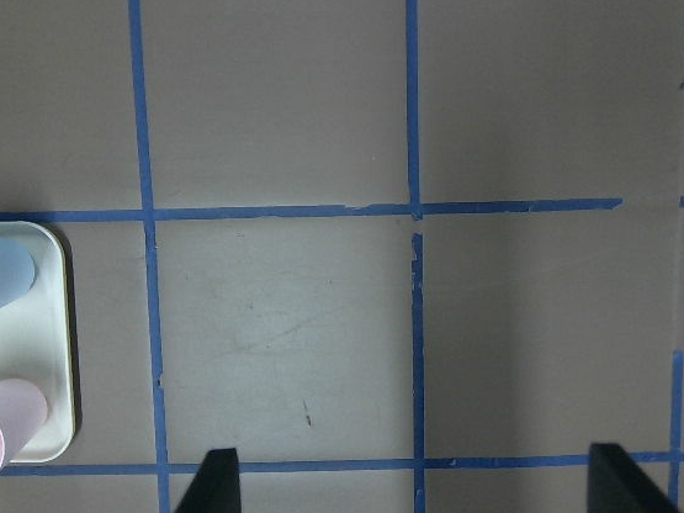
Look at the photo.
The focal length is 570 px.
Q: Give me the range from the camera to the spot at (343, 174). (in inches)
A: 20.1
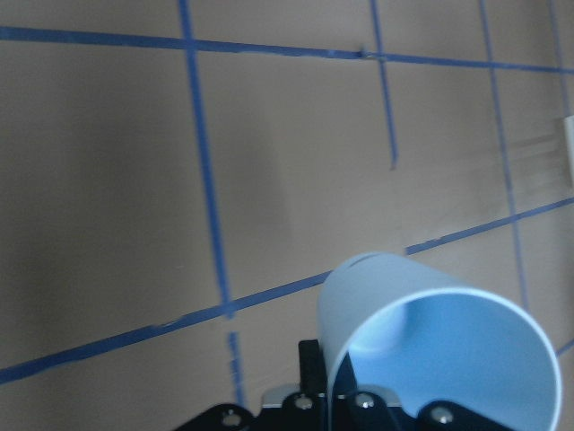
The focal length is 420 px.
Q: Give me the range from the camera to the spot at (44, 34). (in inches)
A: 12.3
